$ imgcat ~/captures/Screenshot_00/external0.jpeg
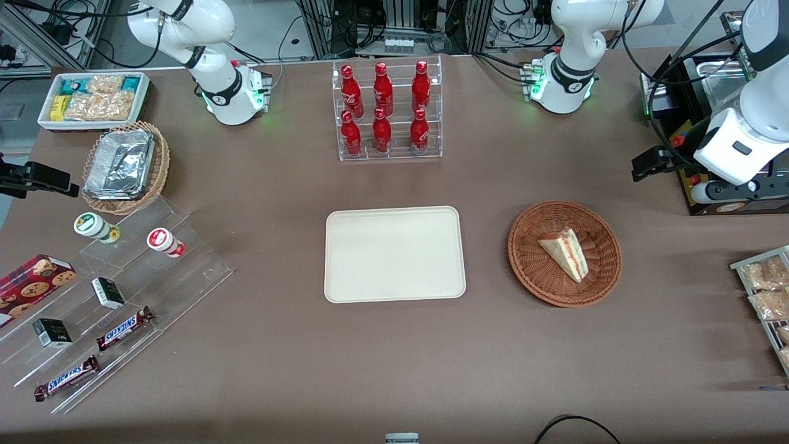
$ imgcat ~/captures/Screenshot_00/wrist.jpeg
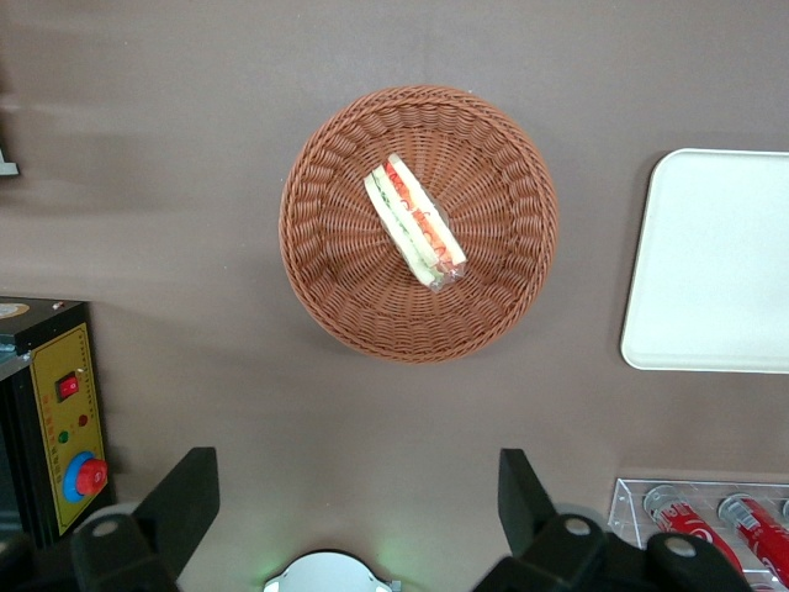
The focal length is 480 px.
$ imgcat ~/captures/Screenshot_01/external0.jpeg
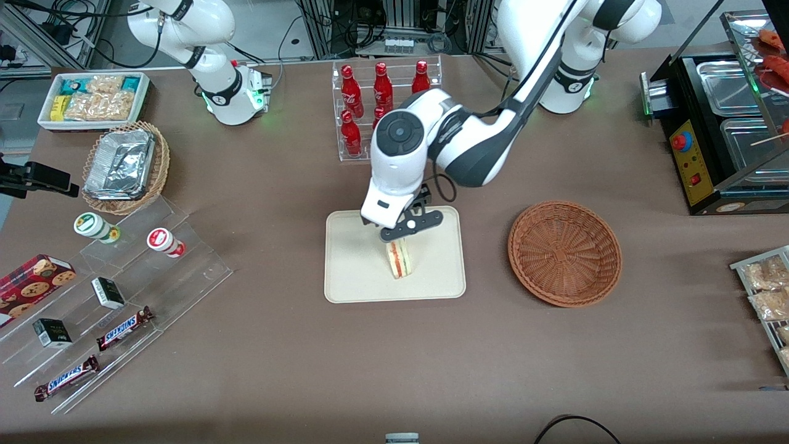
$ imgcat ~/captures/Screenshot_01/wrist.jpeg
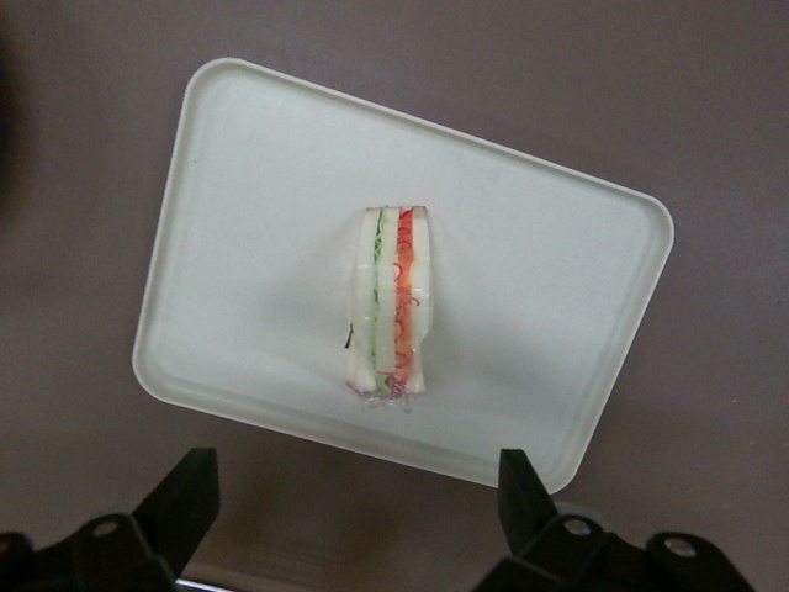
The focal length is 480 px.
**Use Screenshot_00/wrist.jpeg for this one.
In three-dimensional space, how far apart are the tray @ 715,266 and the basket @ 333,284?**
17.9 inches.

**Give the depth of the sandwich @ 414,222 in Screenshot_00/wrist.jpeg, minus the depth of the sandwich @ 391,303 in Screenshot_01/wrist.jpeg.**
5.9 inches.

